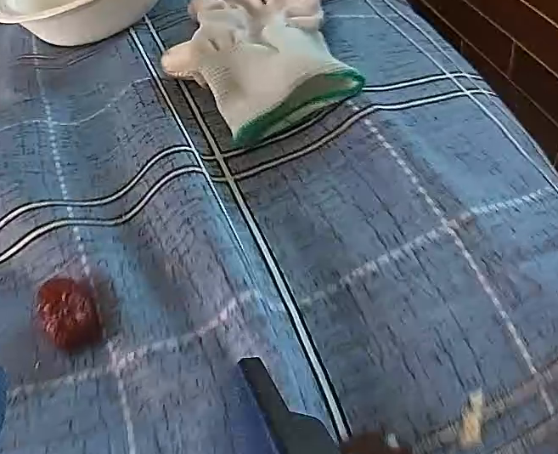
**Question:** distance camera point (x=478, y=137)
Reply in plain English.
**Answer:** It's about 242mm away.

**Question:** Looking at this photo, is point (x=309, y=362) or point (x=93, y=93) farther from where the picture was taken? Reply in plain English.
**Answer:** Point (x=93, y=93) is the farther one.

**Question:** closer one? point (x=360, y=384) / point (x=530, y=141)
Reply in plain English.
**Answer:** Point (x=360, y=384) is closest.

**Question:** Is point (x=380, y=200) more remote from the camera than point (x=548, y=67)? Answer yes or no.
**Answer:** no

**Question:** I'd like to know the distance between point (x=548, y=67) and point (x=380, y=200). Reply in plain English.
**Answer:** Approximately 409mm.

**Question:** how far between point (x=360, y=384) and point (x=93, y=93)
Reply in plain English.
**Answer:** approx 226mm

